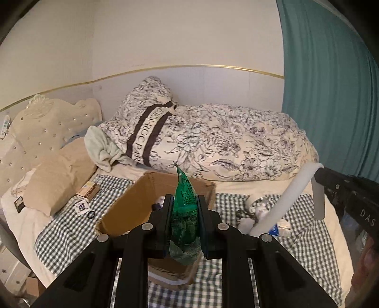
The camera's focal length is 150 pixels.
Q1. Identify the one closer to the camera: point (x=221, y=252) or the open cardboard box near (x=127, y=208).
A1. point (x=221, y=252)

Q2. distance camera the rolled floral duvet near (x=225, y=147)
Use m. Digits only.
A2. 0.624

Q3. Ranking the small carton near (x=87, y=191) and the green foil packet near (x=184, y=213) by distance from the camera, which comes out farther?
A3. small carton

